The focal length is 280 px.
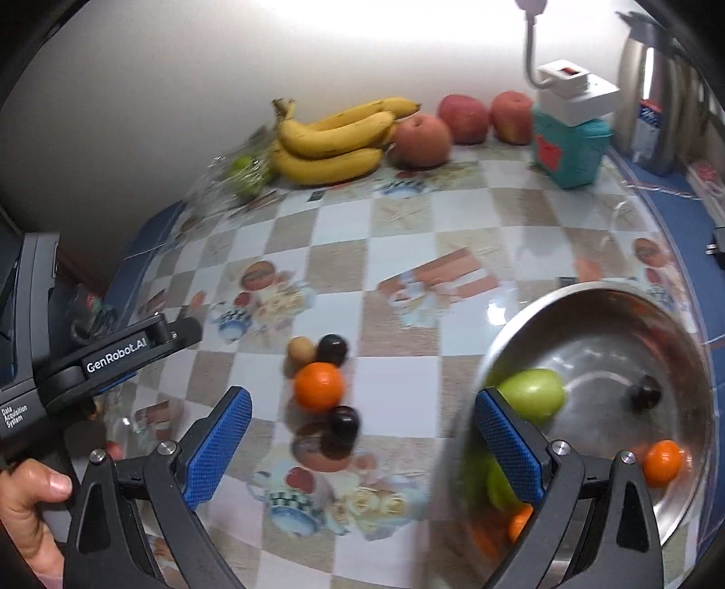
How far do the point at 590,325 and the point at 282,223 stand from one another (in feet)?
1.15

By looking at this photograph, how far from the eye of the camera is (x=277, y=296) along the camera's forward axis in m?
0.28

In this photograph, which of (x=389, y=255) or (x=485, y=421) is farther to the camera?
(x=389, y=255)

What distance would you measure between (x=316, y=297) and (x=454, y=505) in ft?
0.70

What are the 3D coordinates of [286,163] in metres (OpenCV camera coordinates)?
(-0.106, -0.210, 0.344)

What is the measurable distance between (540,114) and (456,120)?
0.12 m

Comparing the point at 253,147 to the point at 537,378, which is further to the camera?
the point at 253,147

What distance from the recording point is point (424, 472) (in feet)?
0.54

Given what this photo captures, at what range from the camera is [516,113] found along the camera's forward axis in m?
0.25

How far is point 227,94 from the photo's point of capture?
34.3cm

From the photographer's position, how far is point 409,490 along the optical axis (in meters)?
0.16

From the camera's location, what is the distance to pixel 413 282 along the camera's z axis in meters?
0.24

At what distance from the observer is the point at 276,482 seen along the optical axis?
0.621 ft

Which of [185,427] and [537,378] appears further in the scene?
[185,427]

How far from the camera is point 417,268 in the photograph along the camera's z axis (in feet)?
0.80

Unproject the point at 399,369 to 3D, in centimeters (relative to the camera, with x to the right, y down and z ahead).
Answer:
(3.0, 4.4, 20.7)

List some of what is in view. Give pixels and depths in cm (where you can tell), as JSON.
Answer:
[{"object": "dark plum", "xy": [646, 395]}, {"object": "steel kettle", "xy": [650, 91]}, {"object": "teal box", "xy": [569, 150], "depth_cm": 18.9}, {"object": "brown fruit", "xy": [300, 350], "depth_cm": 21.7}, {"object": "steel bowl", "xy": [680, 480]}]

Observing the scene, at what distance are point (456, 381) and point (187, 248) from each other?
448mm
